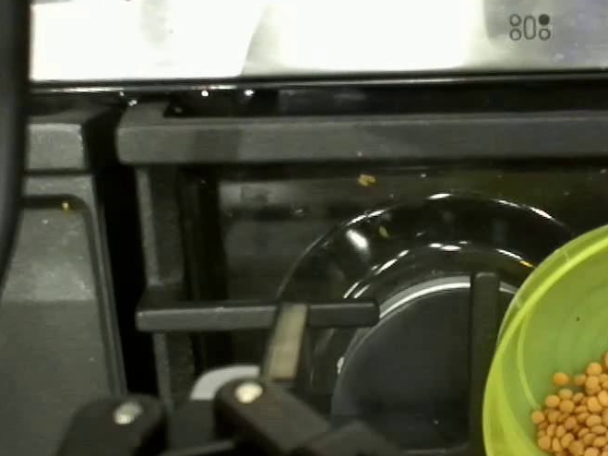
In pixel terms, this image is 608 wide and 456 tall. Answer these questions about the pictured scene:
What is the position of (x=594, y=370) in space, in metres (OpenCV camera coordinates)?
(0.100, 0.049, 0.222)

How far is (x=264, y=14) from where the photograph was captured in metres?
0.236

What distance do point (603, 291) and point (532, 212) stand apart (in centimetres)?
7.4

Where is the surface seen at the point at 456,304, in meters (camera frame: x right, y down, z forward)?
(0.060, 0.030, 0.262)

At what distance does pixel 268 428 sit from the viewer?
0.340 feet

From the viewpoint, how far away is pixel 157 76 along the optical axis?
24.0cm

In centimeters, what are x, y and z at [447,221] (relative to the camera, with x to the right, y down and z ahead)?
(6.2, -0.3, 28.9)

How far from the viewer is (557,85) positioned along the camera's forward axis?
0.759 feet

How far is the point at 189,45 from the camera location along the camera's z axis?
0.783ft

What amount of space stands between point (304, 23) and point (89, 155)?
83 millimetres

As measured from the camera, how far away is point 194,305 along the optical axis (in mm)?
239

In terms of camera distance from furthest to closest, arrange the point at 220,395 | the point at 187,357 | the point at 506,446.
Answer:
the point at 187,357 > the point at 506,446 > the point at 220,395

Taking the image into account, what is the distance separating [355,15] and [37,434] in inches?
7.62

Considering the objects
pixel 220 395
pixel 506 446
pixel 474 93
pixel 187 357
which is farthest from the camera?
pixel 187 357

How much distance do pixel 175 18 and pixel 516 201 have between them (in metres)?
0.155

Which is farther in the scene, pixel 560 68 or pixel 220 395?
pixel 560 68

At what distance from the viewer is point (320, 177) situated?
0.958 feet

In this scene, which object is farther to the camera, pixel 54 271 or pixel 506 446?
pixel 54 271

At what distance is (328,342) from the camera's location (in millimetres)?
278

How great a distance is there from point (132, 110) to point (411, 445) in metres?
0.157

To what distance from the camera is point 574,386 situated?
0.740ft

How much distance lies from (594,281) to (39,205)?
18.9cm

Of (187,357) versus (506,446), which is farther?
(187,357)
